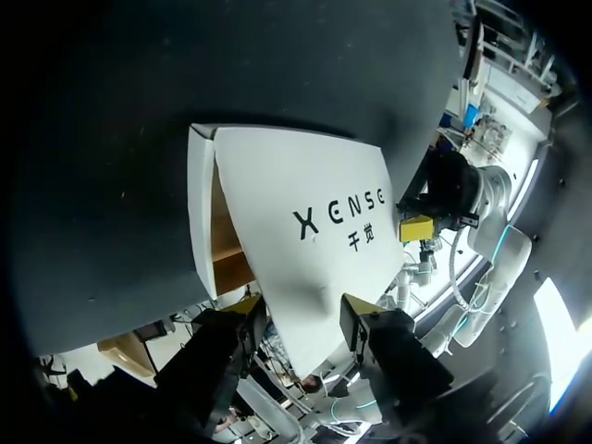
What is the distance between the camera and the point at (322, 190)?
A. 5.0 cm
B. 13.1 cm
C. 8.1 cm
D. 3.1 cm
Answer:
B.
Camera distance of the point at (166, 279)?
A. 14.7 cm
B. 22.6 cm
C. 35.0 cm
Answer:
A.
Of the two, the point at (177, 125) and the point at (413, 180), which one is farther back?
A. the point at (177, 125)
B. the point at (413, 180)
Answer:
B.
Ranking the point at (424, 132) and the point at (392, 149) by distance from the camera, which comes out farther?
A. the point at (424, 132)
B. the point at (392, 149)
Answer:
A.
